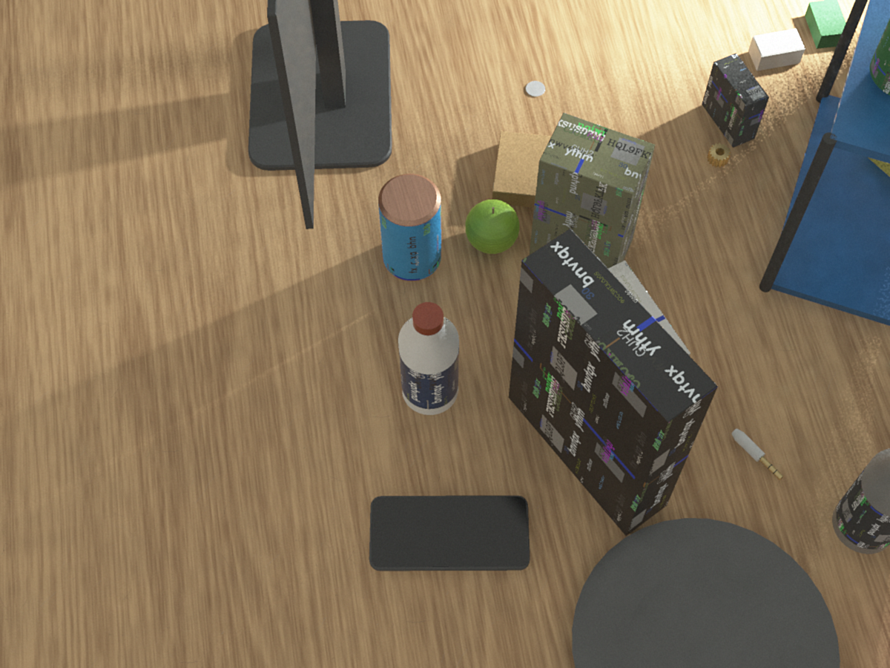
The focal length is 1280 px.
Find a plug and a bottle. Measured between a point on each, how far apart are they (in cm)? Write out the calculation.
Plug: pixel (755, 451), depth ≈ 133.2 cm
Bottle: pixel (429, 360), depth ≈ 125.9 cm
Offset in the image plane ≈ 35.1 cm
Depth offset = 133.2 − 125.9 = 7.3 cm
Straight-line distance = √(offset in the image plane² + depth offset²) = √(35.1² + 7.3²) = 35.9 cm
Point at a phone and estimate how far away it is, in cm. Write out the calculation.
Location: (449, 533)
Opposite edges: (370, 532), (528, 532)
Apparent span = 528 − 370 = 158 px
True span ≈ 15.9 cm
Distance from the camera = focal length × true span ÷ apparent span = 1280 × 15.9 ÷ 158 = 128.8 cm
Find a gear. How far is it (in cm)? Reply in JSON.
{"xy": [719, 155], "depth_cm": 150.3}
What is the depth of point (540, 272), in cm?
111.5
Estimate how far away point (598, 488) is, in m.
1.290
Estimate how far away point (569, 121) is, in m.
1.317
